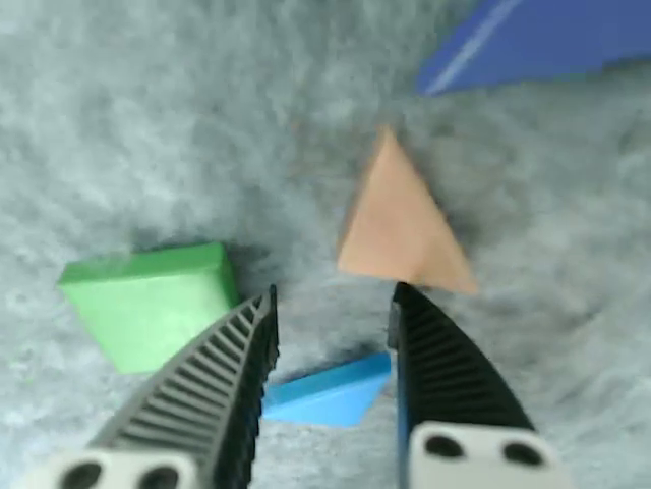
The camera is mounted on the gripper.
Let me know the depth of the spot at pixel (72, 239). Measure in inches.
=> It's roughly 4.1 in from the lens.
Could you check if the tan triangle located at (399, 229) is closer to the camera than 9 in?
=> Yep.
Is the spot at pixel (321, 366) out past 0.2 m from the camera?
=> Nope.
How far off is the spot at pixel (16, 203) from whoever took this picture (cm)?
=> It's 9.8 cm away.
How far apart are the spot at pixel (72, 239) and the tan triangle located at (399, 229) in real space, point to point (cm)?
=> Somewhere around 7.2 cm.
